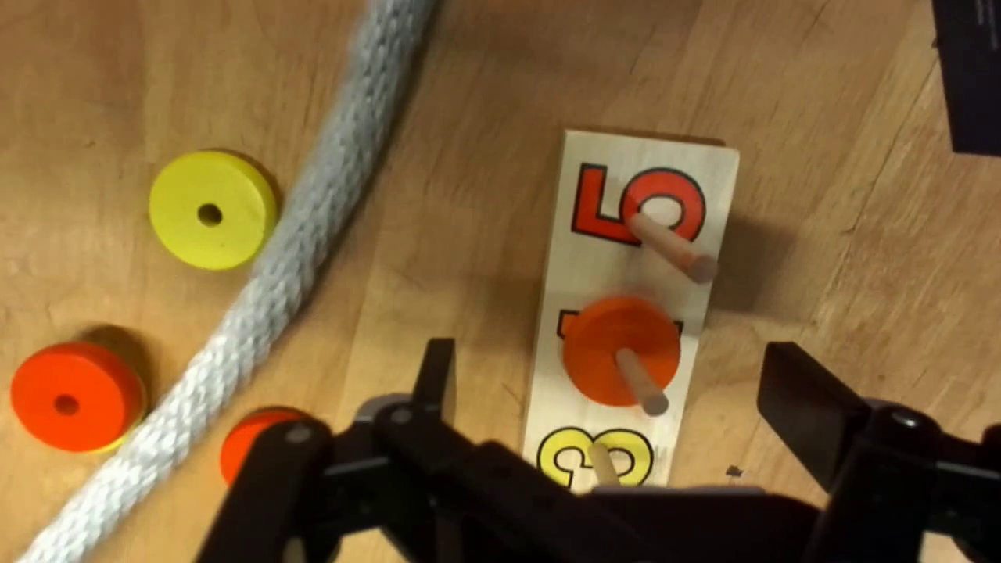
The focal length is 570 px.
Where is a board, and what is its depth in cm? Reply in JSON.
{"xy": [665, 177], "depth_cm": 17.4}
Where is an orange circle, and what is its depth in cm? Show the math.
Pixel: (620, 323)
Edges: (563, 351), (679, 351)
Size in the image = 679 - 563 = 116 px
Physical size ≈ 3.6 cm
Distance from the camera = focal length · physical size / size in the image = 570 · 3.6 / 116 = 17.7 cm
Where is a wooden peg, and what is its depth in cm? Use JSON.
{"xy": [697, 264], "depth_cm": 12.9}
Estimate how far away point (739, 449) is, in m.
0.217
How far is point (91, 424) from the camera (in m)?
0.185
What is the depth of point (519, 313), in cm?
19.9
